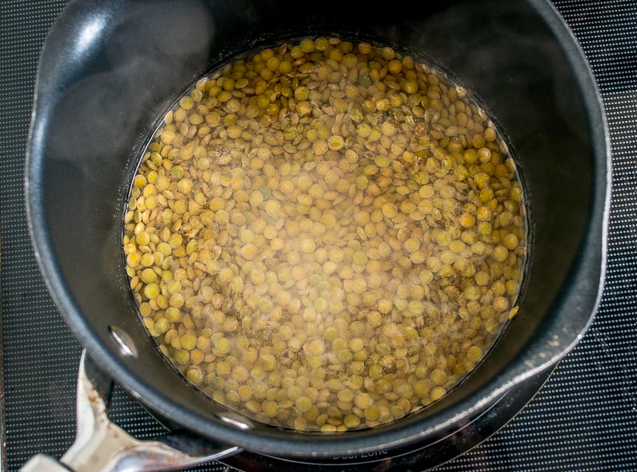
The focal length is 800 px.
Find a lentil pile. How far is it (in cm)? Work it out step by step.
Location: (324, 235)
Edges: (126, 259), (522, 212)
Size in the image = √((522 − 126)² + (259 − 212)²) = 399 px
Physical size ≈ 16.0 cm
Distance = focal length × physical size ÷ size in the image = 800 × 16.0 ÷ 399 = 32.1 cm
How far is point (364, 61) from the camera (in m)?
0.340
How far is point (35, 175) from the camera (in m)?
0.257
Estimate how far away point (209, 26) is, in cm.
31.6
